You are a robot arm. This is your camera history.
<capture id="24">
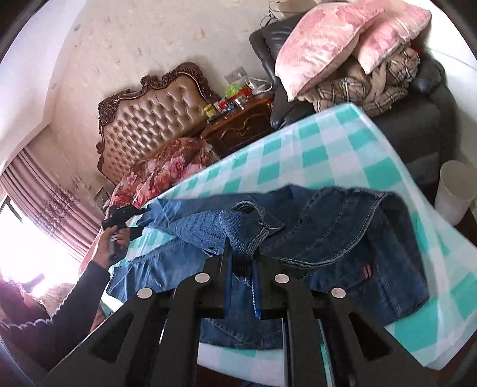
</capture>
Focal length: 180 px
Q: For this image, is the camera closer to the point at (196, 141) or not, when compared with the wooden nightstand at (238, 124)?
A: No.
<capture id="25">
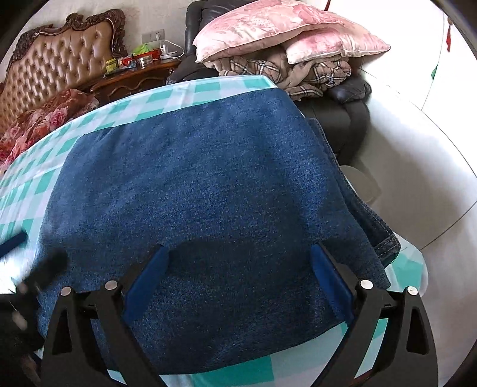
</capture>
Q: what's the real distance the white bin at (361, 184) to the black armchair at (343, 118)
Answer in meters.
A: Around 0.334 m.
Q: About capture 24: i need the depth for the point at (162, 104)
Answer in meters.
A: Around 1.460 m.
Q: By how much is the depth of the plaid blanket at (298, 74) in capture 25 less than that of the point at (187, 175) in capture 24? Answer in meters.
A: 0.641 m.
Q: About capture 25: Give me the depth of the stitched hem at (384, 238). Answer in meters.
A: Around 0.100 m.
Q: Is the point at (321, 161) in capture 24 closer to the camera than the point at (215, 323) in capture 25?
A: No.
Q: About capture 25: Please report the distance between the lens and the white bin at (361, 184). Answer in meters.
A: Around 0.749 m.
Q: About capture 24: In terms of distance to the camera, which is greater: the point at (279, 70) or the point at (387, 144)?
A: The point at (279, 70).
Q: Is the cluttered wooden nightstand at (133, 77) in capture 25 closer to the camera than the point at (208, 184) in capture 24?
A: No.
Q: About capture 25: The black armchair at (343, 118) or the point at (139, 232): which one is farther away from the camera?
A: The black armchair at (343, 118).
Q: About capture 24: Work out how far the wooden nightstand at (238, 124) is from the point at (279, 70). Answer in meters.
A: Around 0.528 m.
